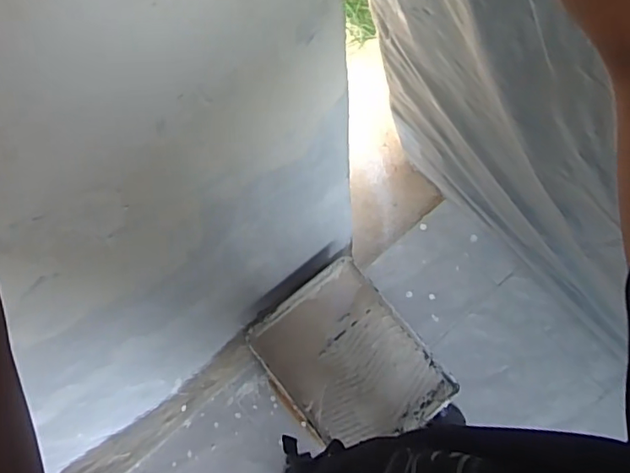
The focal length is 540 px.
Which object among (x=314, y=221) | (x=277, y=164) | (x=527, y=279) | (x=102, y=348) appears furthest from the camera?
(x=527, y=279)

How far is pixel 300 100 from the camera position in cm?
61.1

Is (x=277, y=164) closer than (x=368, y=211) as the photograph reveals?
Yes

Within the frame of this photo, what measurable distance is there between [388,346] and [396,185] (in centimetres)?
73.9

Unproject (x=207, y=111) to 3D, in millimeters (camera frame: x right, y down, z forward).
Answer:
(-101, -118, 512)

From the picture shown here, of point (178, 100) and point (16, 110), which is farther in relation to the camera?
point (178, 100)

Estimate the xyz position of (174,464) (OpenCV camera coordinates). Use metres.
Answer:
(-0.384, 0.622, 1.484)

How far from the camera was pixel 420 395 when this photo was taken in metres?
1.059

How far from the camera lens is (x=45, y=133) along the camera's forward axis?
0.406 meters

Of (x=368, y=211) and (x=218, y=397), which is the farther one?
(x=368, y=211)

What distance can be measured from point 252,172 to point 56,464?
71.9cm

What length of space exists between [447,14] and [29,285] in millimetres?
593

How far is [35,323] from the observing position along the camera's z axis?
1.919 feet

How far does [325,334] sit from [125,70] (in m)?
0.801

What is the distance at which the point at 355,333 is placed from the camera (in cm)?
112.1

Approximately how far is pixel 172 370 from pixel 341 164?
0.552 m

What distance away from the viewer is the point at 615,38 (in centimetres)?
28.1

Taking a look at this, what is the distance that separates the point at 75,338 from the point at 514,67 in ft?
2.073

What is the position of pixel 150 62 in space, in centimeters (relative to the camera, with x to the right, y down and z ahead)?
(-12.9, -13.7, 42.8)

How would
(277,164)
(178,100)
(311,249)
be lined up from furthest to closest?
(311,249) → (277,164) → (178,100)

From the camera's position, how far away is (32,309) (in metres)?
0.564

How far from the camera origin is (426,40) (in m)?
0.835

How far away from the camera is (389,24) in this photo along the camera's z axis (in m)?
0.908
